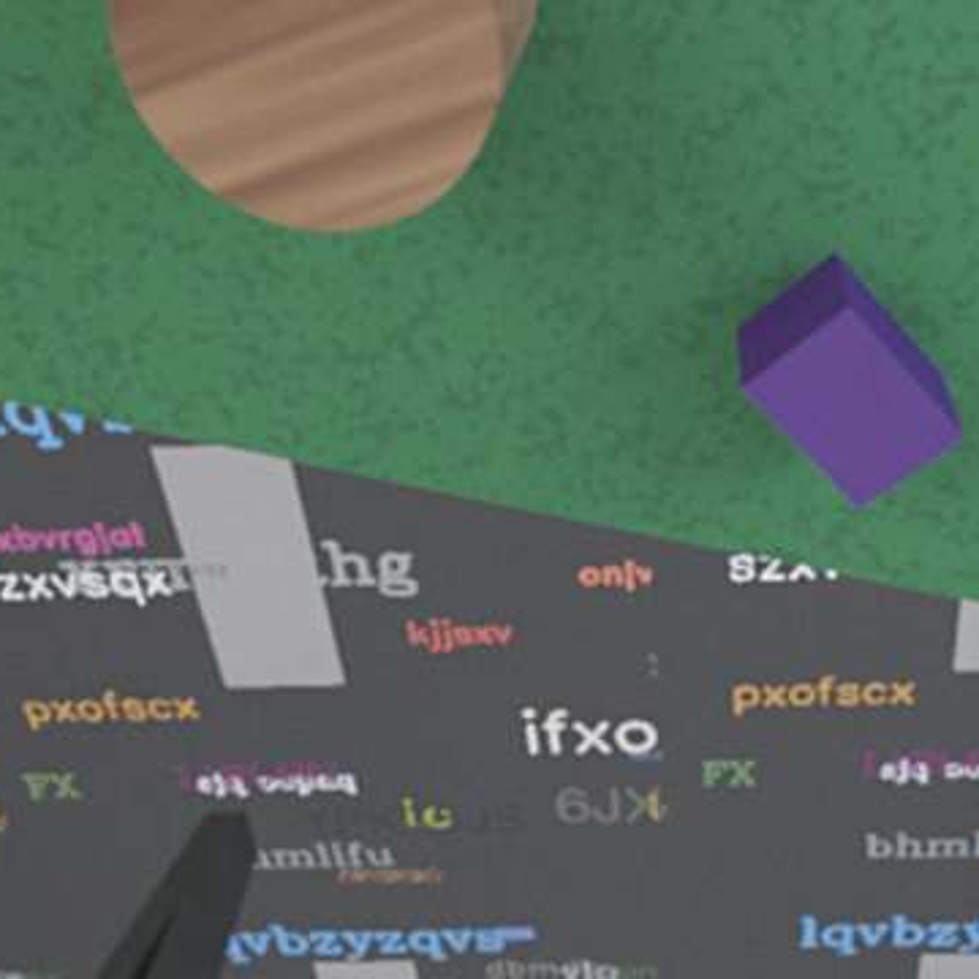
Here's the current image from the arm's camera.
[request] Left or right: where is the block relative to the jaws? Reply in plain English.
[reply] To center on the block, the arm must translate right.
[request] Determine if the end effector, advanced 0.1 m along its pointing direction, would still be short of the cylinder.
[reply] no
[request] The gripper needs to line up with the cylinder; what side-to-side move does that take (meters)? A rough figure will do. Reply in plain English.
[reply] The TCP must translate sideways to align with the cylinder, by 0.04 m to the left.
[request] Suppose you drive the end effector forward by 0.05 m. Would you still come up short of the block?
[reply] yes
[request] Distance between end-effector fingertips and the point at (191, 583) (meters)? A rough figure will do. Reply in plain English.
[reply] From the end effector fingertips to the point at (191, 583) it is 0.16 m.
